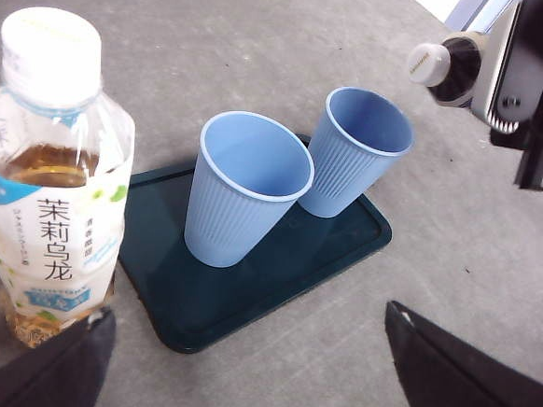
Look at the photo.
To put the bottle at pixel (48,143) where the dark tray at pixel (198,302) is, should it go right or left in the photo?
Right

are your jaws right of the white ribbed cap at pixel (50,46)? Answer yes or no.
Yes

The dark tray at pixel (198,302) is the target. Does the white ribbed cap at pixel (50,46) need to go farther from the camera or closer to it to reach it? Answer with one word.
Farther

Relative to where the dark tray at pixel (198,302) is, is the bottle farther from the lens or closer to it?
Closer

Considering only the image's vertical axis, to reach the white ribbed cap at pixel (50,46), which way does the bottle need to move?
Up

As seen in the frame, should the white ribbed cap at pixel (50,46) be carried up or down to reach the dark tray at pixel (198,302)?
Down

